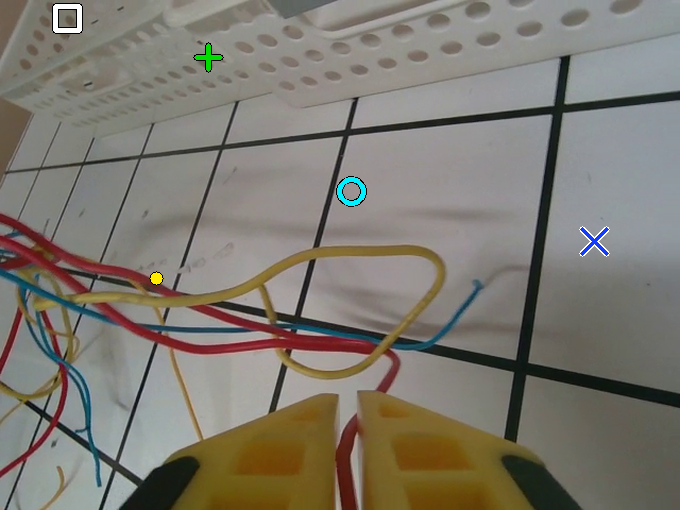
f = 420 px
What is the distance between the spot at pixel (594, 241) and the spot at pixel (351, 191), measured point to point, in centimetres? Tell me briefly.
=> Somewhere around 10.6 centimeters.
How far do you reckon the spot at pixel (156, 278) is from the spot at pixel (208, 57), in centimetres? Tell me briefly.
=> Around 13.7 centimeters.
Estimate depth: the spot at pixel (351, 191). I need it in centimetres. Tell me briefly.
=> It's 20.4 centimeters away.
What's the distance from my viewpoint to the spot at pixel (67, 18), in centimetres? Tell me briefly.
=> The camera is 37.2 centimeters from the spot at pixel (67, 18).
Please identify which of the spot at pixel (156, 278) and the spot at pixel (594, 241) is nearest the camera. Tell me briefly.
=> Going with the spot at pixel (594, 241).
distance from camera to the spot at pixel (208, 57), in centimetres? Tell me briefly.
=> Its depth is about 23.4 centimeters.
